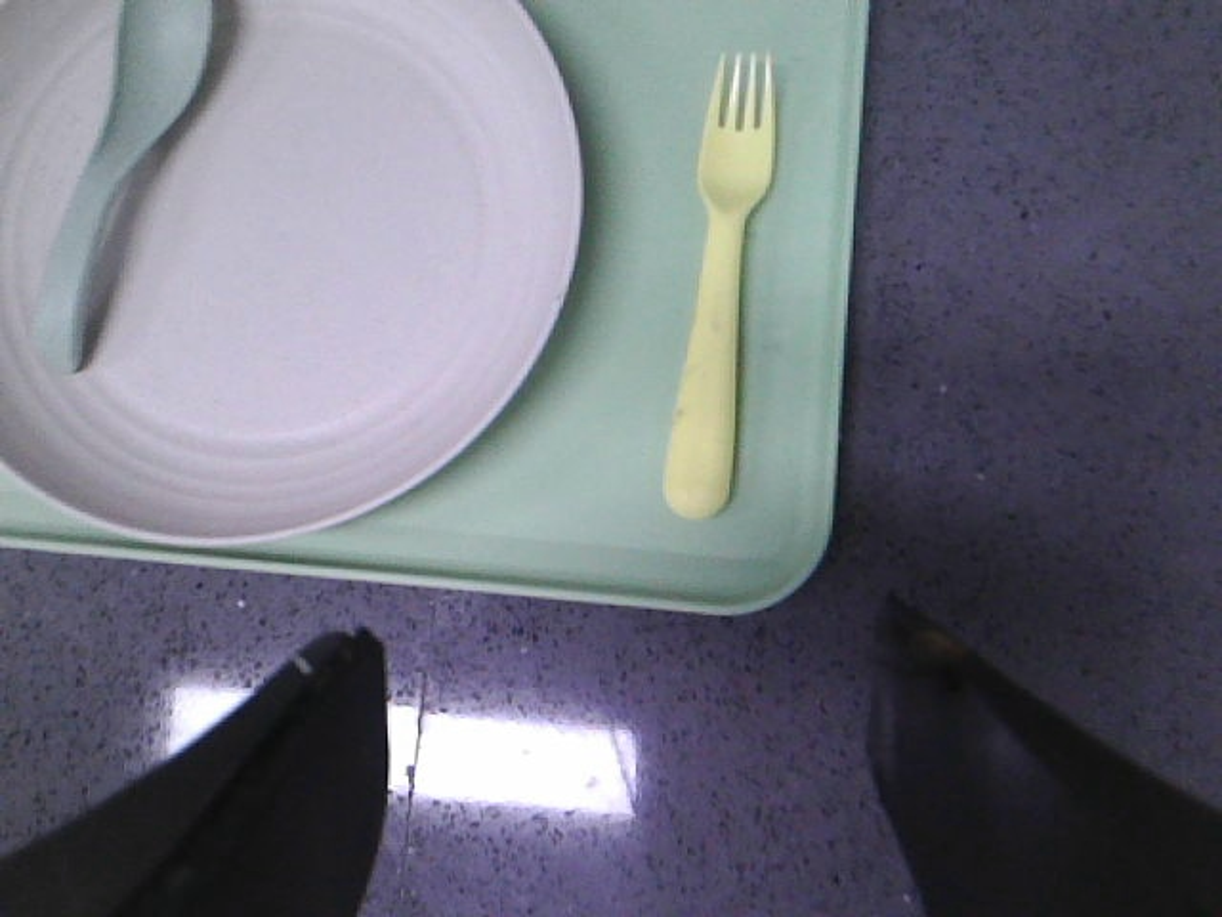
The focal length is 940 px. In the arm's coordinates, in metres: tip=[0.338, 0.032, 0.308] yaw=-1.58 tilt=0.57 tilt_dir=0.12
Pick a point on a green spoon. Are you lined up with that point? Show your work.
Green spoon: pixel (163, 42)
Spot straight below the gripper: (674, 657)
Offset right in the image: about -0.175 m
Offset up in the image: about 0.218 m
Image right, in the arm's axes = (cos(yaw), sin(yaw)) = (cos(-1.58), sin(-1.58)) = (-0.009, -1.000)
Image up, in the arm's axes = (-sin(yaw), cos(yaw)) = (1.000, -0.009)
Move = offset right * image right + offset up * image up = -0.175 * (-0.009, -1.000) + 0.218 * (1.000, -0.009) = (0.220, 0.173) m
Target = tip + move = (0.338, 0.032) + (0.220, 0.173) = (0.558, 0.205) m
Length of the move = sqrt(0.220^2 + 0.173^2) = 0.280 m
Lined up (within 0.02 m)? 0.280 >= 0.02, so no
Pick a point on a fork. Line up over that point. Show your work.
Fork: pixel (739, 123)
Spot straight below the gripper: (674, 657)
Offset right in the image: about 0.029 m
Offset up in the image: about 0.181 m
Image right, in the arm's axes = (cos(yaw), sin(yaw)) = (cos(-1.58), sin(-1.58)) = (-0.009, -1.000)
Image up, in the arm's axes = (-sin(yaw), cos(yaw)) = (1.000, -0.009)
Move = offset right * image right + offset up * image up = 0.029 * (-0.009, -1.000) + 0.181 * (1.000, -0.009) = (0.181, -0.031) m
Target = tip + move = (0.338, 0.032) + (0.181, -0.031) = (0.519, 0.001) m
Length of the move = sqrt(0.181^2 + (-0.031)^2) = 0.184 m
Lined up already (within 0.02 m)? 0.184 >= 0.02, so no
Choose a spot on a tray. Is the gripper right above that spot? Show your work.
Tray: pixel (554, 511)
Spot straight below the gripper: (674, 657)
Offset right in the image: about -0.038 m
Offset up in the image: about 0.048 m
Image right, in the arm's axes = (cos(yaw), sin(yaw)) = (cos(-1.58), sin(-1.58)) = (-0.009, -1.000)
Image up, in the arm's axes = (-sin(yaw), cos(yaw)) = (1.000, -0.009)
Move = offset right * image right + offset up * image up = -0.038 * (-0.009, -1.000) + 0.048 * (1.000, -0.009) = (0.048, 0.038) m
Target = tip + move = (0.338, 0.032) + (0.048, 0.038) = (0.386, 0.070) m
Length of the move = sqrt(0.048^2 + 0.038^2) = 0.061 m
Lined up (within 0.02 m)? 0.061 >= 0.02, so no
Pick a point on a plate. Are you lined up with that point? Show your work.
Plate: pixel (346, 239)
Spot straight below the gripper: (674, 657)
Offset right in the image: about -0.110 m
Offset up in the image: about 0.145 m
Image right, in the arm's axes = (cos(yaw), sin(yaw)) = (cos(-1.58), sin(-1.58)) = (-0.009, -1.000)
Image up, in the arm's axes = (-sin(yaw), cos(yaw)) = (1.000, -0.009)
Move = offset right * image right + offset up * image up = -0.110 * (-0.009, -1.000) + 0.145 * (1.000, -0.009) = (0.146, 0.109) m
Target = tip + move = (0.338, 0.032) + (0.146, 0.109) = (0.484, 0.141) m
Length of the move = sqrt(0.146^2 + 0.109^2) = 0.182 m
Lined up (within 0.02 m)? 0.182 >= 0.02, so no
